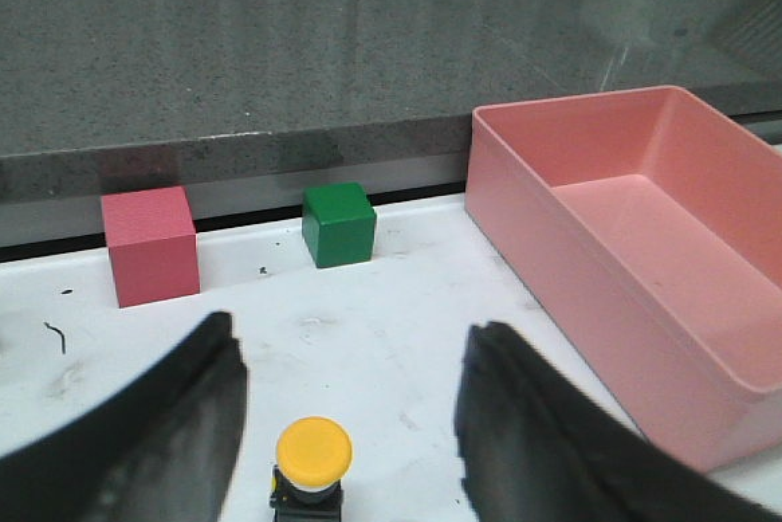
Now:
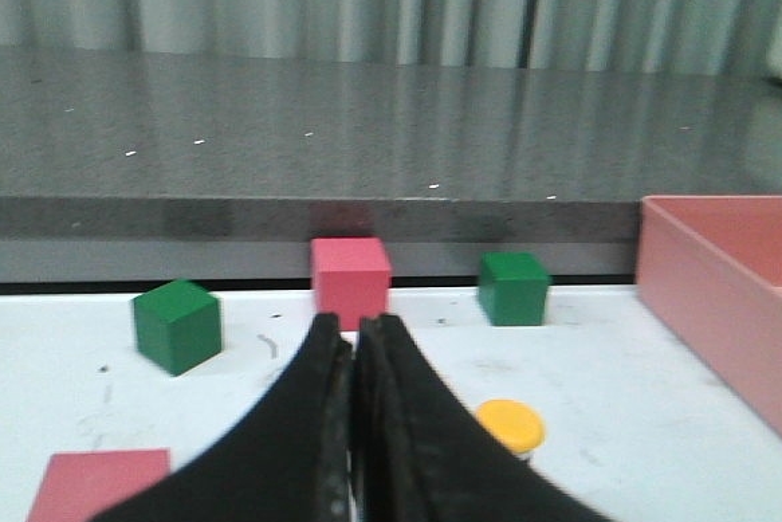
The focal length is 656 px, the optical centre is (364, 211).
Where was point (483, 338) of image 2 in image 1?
[307, 287]
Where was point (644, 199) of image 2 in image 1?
[473, 110]
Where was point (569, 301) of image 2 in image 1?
[399, 223]
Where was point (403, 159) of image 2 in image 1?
[211, 72]
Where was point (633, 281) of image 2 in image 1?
[464, 190]
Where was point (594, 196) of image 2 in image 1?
[423, 111]
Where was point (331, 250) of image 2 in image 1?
[125, 213]
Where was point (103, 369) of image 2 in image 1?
out of view
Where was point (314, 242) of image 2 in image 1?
[104, 202]
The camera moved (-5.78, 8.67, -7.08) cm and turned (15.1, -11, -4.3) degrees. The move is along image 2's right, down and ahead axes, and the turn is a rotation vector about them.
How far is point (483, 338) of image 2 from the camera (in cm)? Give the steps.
In image 1: (307, 287)
Lens distortion: small
With the camera's turn undone = (307, 287) rotated by (-15.1, 11, 4.3) degrees = (422, 473)
Shift in y = 473 - 338 = 135 px
Pixels from centre = 473 - 211 = 262 px
Depth = (focal length * move down - pixels from centre * move ahead) / shift = (656 * 8.67 - 262 * (-7.08)) / 135 = (5687.52 - (-1854.96)) / 135 = 7542.48 / 135 = 55.9 cm
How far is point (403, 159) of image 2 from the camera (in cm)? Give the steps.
In image 1: (211, 72)
Lens distortion: small
With the camera's turn undone = (211, 72) rotated by (-15.1, 11, 4.3) degrees = (346, 243)
Shift in y = 243 - 159 = 84 px
Pixels from centre = 243 - 211 = 32 px
Depth = (focal length * move down - pixels from centre * move ahead) / shift = (656 * 8.67 - 32 * (-7.08)) / 84 = (5687.52 - (-226.56)) / 84 = 5914.08 / 84 = 70.4 cm
